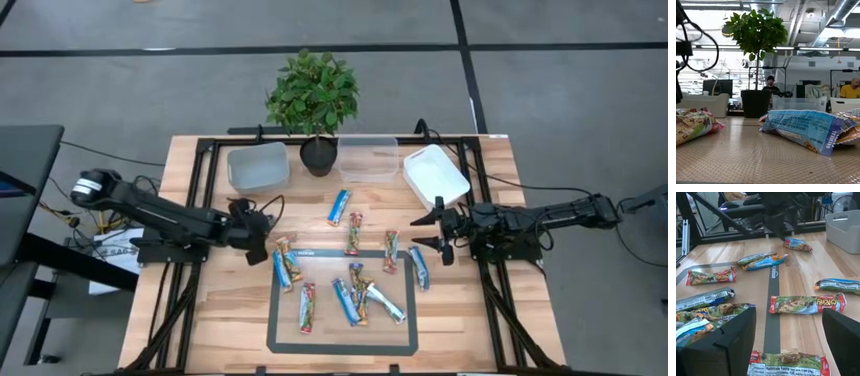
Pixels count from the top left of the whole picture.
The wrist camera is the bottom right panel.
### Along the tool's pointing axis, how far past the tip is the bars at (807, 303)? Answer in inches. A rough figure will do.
6 inches.

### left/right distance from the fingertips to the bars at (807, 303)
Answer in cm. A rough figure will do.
Right: 5 centimeters.

